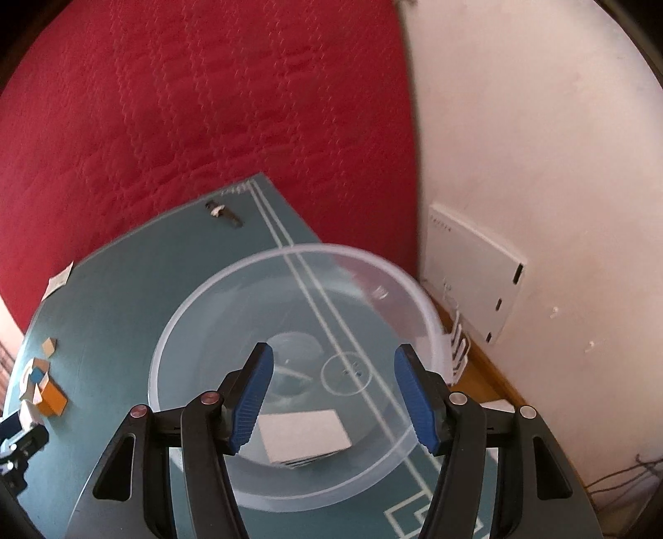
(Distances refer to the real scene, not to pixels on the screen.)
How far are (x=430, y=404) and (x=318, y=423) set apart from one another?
0.098 m

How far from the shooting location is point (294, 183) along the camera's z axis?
661mm

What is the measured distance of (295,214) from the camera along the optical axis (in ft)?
1.279

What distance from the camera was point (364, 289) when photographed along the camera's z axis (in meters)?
0.235

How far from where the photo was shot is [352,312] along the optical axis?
0.227 metres

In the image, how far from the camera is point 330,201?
73.3 centimetres

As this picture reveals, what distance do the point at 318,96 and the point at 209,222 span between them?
17.15 inches

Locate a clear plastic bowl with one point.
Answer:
(199, 315)

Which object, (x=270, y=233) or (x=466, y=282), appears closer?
(x=270, y=233)

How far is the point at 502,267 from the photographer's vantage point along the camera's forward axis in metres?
0.594

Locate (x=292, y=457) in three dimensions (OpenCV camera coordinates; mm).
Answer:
(-22, 97, 114)

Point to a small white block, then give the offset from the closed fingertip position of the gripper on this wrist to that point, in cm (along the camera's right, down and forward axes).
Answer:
[304, 435], offset (-1.7, 5.6, 0.3)

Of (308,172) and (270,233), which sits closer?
(270,233)

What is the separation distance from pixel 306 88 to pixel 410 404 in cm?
70.1

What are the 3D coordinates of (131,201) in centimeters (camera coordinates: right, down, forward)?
(-52.9, -20.9, 49.8)

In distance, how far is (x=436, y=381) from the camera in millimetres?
84

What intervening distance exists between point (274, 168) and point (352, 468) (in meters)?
0.662

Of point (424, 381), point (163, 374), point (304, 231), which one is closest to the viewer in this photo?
point (424, 381)

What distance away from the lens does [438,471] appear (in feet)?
0.379
